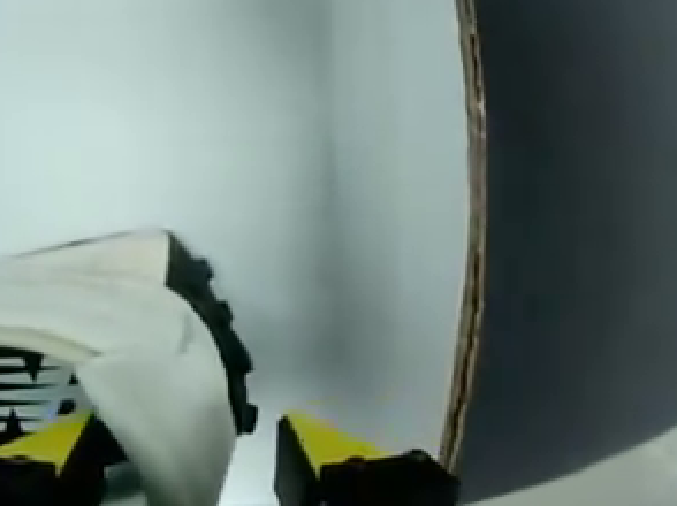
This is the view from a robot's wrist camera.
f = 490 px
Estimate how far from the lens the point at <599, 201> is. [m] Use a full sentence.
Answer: Measured from the camera, the point at <599, 201> is 0.261 m away.
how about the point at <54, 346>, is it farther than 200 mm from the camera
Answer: no
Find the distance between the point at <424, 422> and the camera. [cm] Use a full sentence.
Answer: The range from the camera to the point at <424, 422> is 13.4 cm.
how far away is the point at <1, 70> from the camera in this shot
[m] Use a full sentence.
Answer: In this image, the depth of the point at <1, 70> is roughly 0.155 m.
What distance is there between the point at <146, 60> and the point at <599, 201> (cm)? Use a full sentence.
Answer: From the point at <146, 60> to the point at <599, 201> it is 25.5 cm.
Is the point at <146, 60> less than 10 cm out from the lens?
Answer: no
